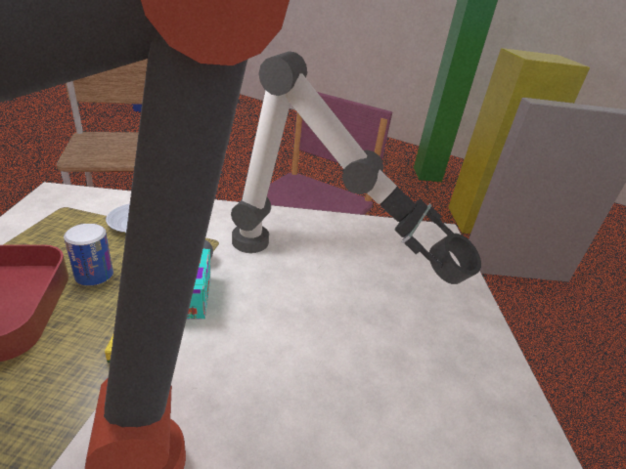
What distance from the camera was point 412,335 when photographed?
841mm

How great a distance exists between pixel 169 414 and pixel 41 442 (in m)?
0.21

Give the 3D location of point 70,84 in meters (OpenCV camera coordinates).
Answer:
(-1.129, -0.700, 1.952)

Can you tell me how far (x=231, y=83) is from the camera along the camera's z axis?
11.94 inches

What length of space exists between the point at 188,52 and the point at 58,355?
2.142 ft

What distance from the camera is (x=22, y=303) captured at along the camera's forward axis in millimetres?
793

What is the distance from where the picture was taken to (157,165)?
31.8 centimetres

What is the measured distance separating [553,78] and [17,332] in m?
2.38

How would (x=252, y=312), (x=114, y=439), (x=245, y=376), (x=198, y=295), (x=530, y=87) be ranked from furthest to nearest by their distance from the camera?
(x=530, y=87) → (x=252, y=312) → (x=198, y=295) → (x=245, y=376) → (x=114, y=439)

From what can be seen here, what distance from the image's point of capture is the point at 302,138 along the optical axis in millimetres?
1857

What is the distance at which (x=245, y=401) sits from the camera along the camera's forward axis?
0.68 meters

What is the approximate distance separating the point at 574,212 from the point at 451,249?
1498 mm

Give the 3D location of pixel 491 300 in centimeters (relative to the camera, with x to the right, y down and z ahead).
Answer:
(41.1, 15.2, 96.3)

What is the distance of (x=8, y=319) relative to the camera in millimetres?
758

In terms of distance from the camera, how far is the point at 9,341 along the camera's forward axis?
67.6 cm

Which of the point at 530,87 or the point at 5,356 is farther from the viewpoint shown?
the point at 530,87

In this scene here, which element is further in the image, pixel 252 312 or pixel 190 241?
pixel 252 312
